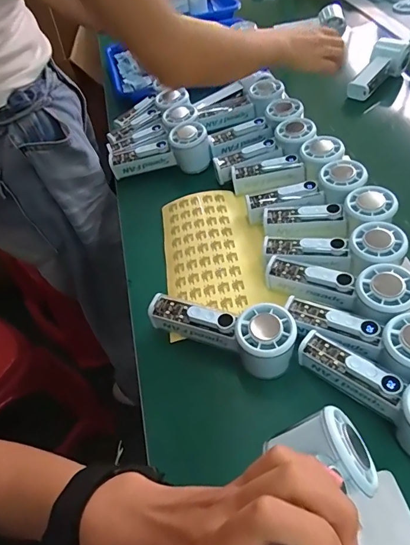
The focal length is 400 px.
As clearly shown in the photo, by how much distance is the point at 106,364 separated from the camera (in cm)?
116.9

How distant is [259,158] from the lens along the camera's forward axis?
57.8 cm

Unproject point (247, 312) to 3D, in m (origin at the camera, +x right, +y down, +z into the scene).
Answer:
(0.041, 0.040, 0.391)

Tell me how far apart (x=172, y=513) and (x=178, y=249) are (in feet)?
1.105

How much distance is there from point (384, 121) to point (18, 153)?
0.644 metres

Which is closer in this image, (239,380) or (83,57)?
(239,380)

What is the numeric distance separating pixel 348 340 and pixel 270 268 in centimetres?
11.3

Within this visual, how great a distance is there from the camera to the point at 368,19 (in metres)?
1.095

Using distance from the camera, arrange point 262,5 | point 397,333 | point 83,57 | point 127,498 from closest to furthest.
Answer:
point 127,498, point 397,333, point 83,57, point 262,5

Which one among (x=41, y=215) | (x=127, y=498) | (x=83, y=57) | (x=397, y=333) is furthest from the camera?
(x=83, y=57)

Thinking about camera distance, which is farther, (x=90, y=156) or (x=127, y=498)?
(x=90, y=156)

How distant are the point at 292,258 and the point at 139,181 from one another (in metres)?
0.290

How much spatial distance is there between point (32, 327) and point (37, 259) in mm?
793

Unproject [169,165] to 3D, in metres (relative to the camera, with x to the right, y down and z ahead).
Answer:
(-0.055, -0.167, 0.623)

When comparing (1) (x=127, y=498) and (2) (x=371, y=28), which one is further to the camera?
(2) (x=371, y=28)

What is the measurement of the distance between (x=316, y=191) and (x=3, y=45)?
416 millimetres

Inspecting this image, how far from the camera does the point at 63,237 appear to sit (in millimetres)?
626

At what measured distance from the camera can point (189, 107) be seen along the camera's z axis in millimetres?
644

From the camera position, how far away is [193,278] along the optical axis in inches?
19.12

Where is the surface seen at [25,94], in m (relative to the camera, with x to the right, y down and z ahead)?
(-0.225, -0.224, 0.501)

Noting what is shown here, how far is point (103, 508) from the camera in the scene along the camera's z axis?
0.253m

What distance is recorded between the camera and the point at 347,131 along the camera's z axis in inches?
29.65

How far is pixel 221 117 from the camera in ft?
2.198
